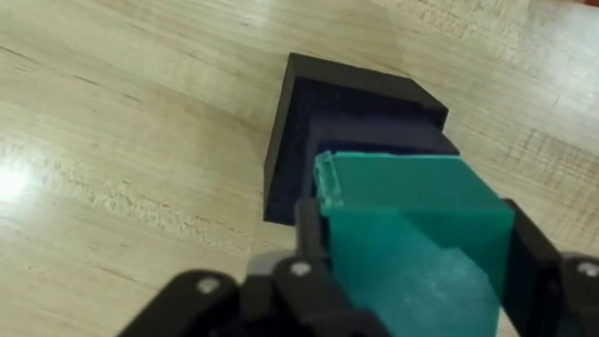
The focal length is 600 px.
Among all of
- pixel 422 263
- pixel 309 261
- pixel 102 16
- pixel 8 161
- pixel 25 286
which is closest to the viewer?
pixel 309 261

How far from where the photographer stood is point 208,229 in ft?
1.114

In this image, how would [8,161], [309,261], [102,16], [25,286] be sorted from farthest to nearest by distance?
[25,286]
[8,161]
[102,16]
[309,261]

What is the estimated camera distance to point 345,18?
0.994 feet

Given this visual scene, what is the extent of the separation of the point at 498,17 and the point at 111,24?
196 mm

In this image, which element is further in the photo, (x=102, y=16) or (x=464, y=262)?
(x=102, y=16)

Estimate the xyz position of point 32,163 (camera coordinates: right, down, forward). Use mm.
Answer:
(-145, -3, 325)

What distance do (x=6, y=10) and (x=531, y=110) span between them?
0.276 metres

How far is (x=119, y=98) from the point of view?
0.314 m

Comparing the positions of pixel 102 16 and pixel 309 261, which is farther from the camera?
pixel 102 16

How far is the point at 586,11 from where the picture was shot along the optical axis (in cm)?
30.4

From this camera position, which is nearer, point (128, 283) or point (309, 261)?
point (309, 261)

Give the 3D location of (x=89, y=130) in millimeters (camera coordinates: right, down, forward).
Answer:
(-112, -20, 320)

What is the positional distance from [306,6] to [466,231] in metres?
0.183

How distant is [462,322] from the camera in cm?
15.3

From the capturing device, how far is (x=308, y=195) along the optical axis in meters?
0.254

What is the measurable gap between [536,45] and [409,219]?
200 mm

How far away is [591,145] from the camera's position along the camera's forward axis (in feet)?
1.074

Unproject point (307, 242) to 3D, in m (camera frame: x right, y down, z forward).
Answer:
(0.002, 0.017, 0.138)

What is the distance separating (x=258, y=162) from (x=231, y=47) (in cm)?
6.3

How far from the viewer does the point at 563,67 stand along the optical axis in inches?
12.32

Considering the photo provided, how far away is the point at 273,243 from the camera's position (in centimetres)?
34.3

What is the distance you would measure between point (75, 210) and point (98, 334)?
81 millimetres
